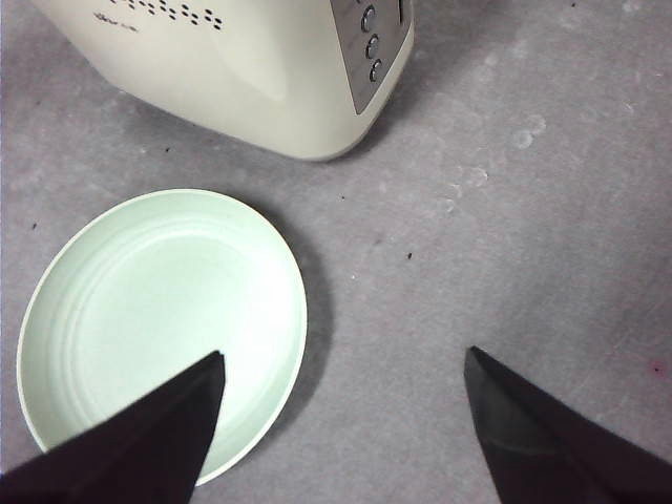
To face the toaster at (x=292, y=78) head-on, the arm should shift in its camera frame up.
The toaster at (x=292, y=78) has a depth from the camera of 0.26 meters.
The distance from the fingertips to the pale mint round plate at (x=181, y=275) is 0.25 meters.
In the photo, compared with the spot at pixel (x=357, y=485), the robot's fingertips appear higher.
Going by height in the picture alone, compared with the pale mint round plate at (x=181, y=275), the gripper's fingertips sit lower.
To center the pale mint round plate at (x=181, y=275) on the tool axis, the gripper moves 0.12 meters to the left and 0.07 meters down.
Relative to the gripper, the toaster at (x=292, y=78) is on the left.
